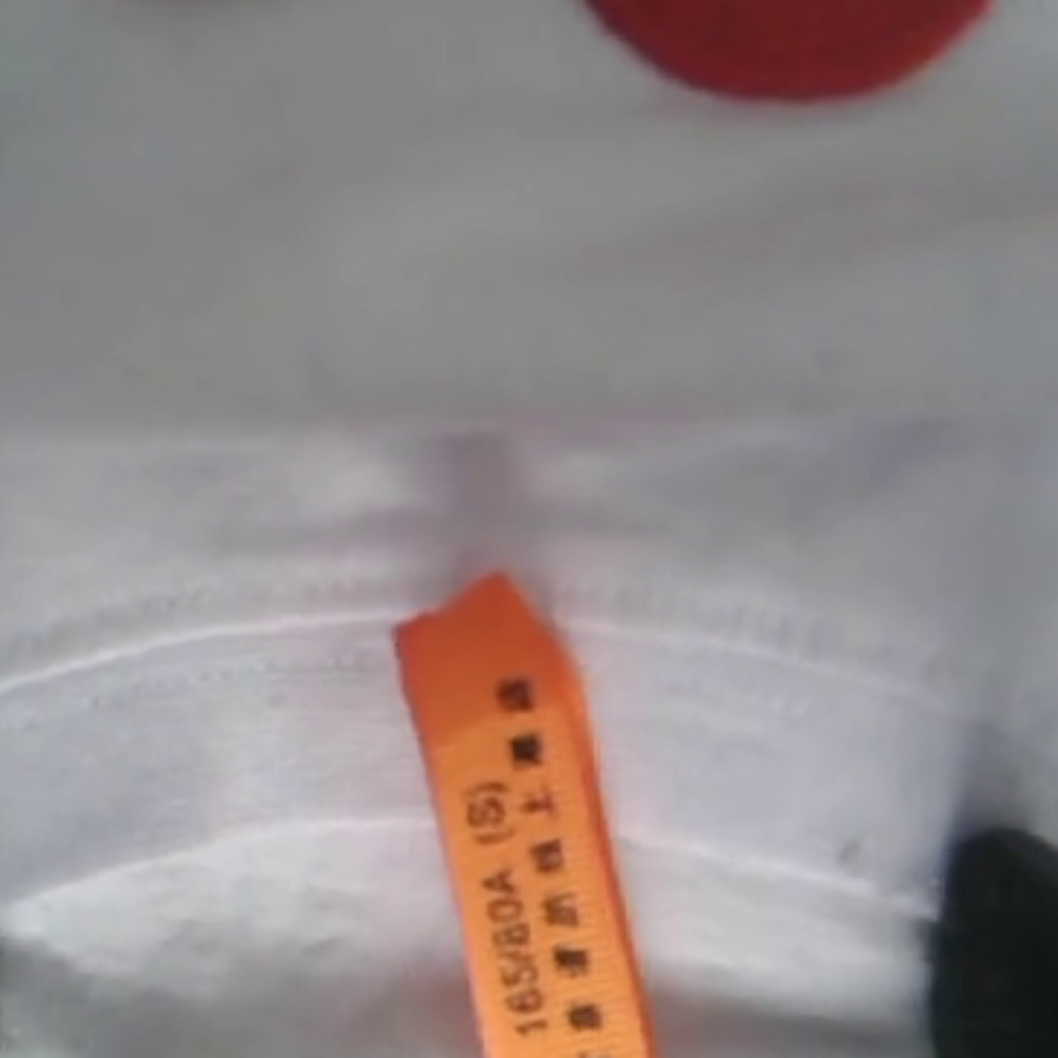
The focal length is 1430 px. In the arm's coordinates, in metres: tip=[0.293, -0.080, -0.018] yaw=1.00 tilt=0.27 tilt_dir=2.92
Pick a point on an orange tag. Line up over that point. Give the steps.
Orange tag: pixel (491, 685)
Spot straight below the gripper: (460, 919)
Gap right in the picture ≈ 0.003 m
Gap up in the picture ≈ 0.022 m
Picture right, in the arm's axes = (cos(yaw), sin(yaw)) = (cos(1.00), sin(1.00)) = (0.540, 0.841)
Picture up, in the arm's axes = (-sin(yaw), cos(yaw)) = (-0.841, 0.540)
Move = gap right × picture right + gap up × picture up = 0.003 × (0.540, 0.841) + 0.022 × (-0.841, 0.540) = (-0.017, 0.014) m
Target = tip + move = (0.293, -0.080) + (-0.017, 0.014) = (0.276, -0.066) m
Distance to move = √((-0.017)² + 0.014²) = 0.022 m
Lined up to begin with (within 0.02 m)? 0.022 ≥ 0.02, so no
